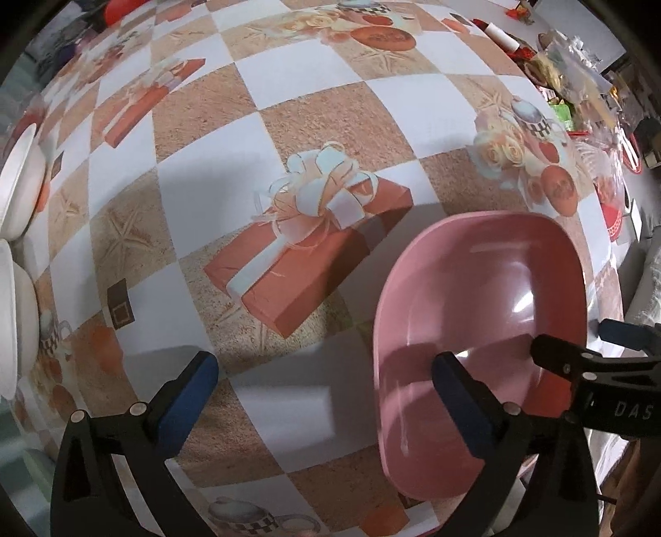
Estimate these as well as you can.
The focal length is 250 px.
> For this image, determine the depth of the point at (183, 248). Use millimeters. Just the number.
162
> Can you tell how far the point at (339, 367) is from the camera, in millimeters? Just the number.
161
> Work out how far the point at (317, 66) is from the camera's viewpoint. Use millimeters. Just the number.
174
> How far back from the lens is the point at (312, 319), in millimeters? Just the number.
162
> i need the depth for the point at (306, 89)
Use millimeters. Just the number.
172
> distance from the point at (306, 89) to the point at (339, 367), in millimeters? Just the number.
222
